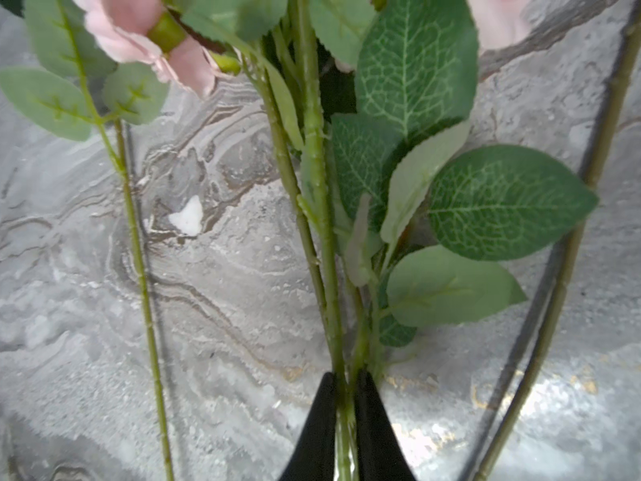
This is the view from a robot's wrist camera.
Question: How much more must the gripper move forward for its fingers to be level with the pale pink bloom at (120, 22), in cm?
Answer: 6.0

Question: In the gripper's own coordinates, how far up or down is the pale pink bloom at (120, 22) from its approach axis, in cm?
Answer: up by 11.0

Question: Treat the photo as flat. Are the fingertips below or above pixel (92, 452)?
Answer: above

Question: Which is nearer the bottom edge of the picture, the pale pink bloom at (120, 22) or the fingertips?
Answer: the fingertips

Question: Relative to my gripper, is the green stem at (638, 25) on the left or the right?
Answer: right

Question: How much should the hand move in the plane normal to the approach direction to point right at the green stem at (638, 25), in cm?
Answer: right by 10.3, up by 10.8

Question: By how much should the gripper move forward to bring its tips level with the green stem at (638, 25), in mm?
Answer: 56

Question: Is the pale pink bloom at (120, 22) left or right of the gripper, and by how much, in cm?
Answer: left by 8.6

